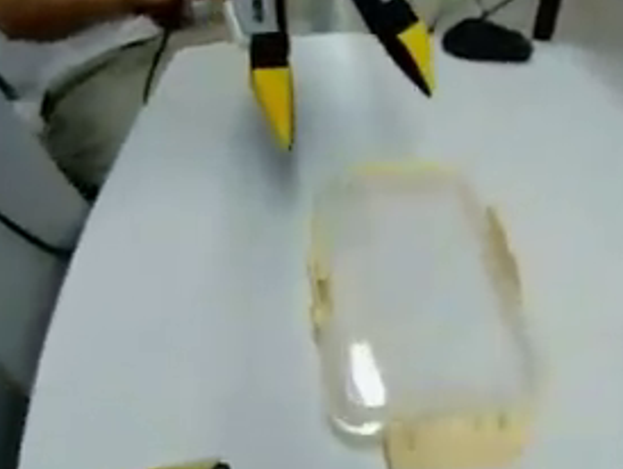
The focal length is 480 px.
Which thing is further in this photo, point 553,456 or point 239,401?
point 239,401

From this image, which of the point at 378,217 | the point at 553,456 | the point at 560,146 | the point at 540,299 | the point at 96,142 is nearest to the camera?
the point at 553,456

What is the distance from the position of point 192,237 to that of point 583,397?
24.3cm

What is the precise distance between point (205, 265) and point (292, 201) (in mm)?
72

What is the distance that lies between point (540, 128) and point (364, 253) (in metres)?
0.21

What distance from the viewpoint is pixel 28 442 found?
0.21m

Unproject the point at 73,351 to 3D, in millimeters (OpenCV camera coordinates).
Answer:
(-139, 63, 246)

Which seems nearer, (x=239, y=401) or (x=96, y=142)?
(x=239, y=401)

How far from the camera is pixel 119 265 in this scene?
28.9 centimetres

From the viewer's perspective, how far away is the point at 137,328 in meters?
0.25

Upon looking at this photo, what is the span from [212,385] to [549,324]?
17.8 cm

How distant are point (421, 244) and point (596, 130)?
22.5 cm

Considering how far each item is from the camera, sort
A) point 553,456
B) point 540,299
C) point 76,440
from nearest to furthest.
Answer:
point 553,456, point 76,440, point 540,299

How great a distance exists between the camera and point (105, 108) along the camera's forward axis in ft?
2.22

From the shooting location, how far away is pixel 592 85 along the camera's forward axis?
0.43 metres

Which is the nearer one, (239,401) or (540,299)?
(239,401)

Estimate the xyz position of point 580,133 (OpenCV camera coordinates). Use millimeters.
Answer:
(227, -91, 361)

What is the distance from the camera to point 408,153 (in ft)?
1.14

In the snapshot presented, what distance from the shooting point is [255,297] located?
0.861 ft

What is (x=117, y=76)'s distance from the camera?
0.72 metres

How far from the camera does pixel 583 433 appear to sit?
0.18m

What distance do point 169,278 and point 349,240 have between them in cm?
11.0

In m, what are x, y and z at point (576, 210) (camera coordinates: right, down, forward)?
(0.178, -0.018, 0.292)
